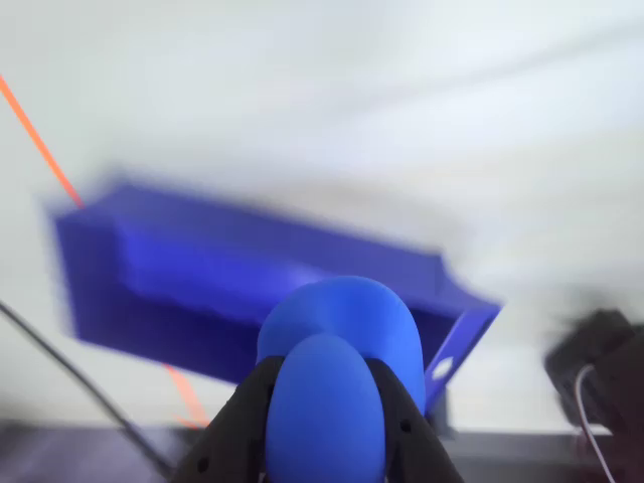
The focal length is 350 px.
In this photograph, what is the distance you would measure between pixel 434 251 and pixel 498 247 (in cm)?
3.7

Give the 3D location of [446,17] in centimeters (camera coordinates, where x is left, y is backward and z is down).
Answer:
(-7.8, -17.8, -12.5)

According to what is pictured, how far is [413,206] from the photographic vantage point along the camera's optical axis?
21.3cm

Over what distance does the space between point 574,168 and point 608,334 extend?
0.103m

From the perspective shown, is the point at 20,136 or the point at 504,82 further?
the point at 20,136

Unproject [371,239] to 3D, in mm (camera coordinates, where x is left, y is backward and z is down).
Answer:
(-49, -219, -15)

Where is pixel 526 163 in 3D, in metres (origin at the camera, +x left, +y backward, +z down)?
(-0.129, -0.194, -0.056)

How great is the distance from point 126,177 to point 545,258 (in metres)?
0.270

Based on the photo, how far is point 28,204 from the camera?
0.263m

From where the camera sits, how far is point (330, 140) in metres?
0.208

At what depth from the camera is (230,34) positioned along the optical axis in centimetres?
19.7

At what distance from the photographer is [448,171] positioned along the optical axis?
20.3 centimetres

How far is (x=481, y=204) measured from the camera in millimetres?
206

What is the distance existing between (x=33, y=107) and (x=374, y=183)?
23.2cm

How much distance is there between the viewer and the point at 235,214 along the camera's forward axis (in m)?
0.218

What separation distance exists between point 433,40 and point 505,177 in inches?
3.30

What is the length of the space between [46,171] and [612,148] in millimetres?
352

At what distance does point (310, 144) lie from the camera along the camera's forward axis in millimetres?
211

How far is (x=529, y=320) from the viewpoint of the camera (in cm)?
22.6
